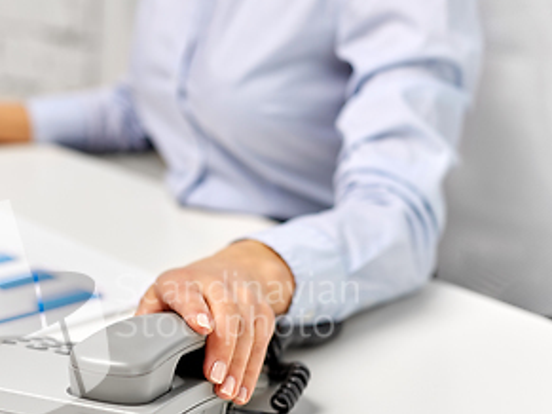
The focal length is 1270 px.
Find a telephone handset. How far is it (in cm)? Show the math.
Position in the image: (173, 354)
Opposite edges: (71, 361), (336, 333)
Span in pixels = sqrt((336 - 71)**2 + (361 - 333)**2) = 266 px
Physical span ~ 17.7 cm
Distance = focal length * physical span / span in pixels = 1270 * 17.7 / 266 = 84.5 cm
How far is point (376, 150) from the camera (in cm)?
112.1
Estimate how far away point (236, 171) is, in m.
1.35
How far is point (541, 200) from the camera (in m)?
1.31
